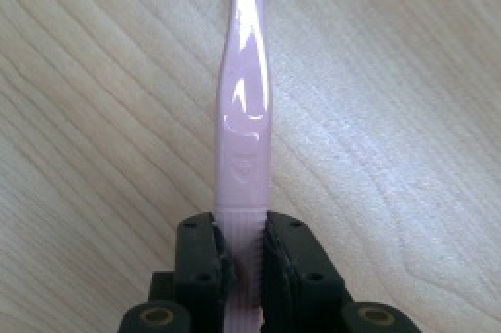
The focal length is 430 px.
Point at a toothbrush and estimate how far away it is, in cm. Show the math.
Location: (244, 94)
Edges: (218, 223), (263, 224)
Apparent size = sqrt((263 - 218)^2 + (224 - 223)^2) = 45 px
Real size: about 1.0 cm
Depth = focal length * real size / apparent size = 430 * 1.0 / 45 = 9.6 cm
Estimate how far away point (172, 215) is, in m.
0.147
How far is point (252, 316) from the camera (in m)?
0.101
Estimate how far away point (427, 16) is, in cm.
13.3
